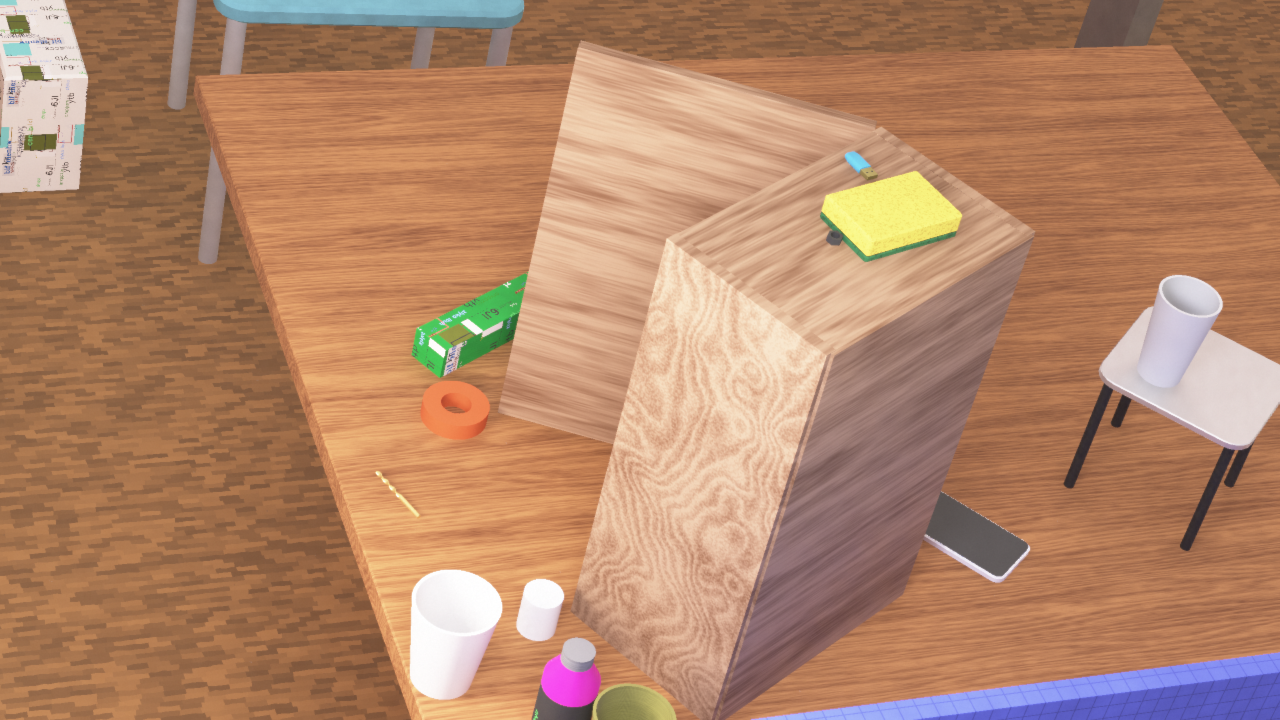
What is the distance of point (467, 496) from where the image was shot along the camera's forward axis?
2777 millimetres

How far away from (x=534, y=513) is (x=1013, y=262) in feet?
1.892

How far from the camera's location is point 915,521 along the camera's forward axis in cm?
269.7

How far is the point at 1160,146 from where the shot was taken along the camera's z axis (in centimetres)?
351.3

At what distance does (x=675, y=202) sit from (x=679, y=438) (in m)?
0.296

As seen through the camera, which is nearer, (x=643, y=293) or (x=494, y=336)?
(x=643, y=293)

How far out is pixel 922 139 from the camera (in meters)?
3.419

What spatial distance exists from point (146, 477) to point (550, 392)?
105.1 centimetres

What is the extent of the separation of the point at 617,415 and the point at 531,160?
486 millimetres

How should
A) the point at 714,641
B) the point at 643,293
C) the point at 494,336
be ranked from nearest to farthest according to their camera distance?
the point at 714,641, the point at 643,293, the point at 494,336

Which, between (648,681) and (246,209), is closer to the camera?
(648,681)

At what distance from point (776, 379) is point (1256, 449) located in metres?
0.924

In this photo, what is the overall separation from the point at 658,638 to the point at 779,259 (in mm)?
419

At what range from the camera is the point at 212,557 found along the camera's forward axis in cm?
363.3

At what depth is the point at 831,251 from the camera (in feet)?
7.943

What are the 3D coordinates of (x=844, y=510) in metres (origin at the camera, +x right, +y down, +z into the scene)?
(0.187, 0.138, 2.536)

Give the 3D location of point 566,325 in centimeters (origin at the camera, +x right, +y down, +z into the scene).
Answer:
(-7.4, -3.5, 279.0)

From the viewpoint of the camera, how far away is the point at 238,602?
358.1 cm

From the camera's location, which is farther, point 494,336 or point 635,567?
point 494,336

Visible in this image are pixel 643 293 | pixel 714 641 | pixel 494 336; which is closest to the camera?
pixel 714 641

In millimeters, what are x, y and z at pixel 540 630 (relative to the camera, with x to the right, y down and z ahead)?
(-95, 257, 2635)

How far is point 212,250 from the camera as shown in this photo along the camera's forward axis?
13.343 feet

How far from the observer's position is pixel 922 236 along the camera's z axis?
2442 mm
